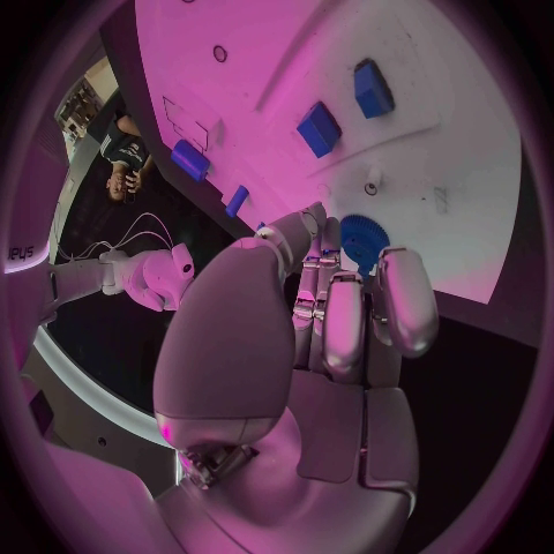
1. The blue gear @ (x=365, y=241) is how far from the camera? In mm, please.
139 millimeters
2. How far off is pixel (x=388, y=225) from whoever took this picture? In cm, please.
12.2 centimeters
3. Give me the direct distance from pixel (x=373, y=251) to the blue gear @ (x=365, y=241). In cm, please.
1.2 centimeters
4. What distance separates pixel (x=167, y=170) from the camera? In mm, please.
414 millimeters
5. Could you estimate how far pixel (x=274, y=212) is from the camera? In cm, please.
22.3 centimeters
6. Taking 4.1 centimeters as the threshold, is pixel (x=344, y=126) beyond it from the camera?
Yes
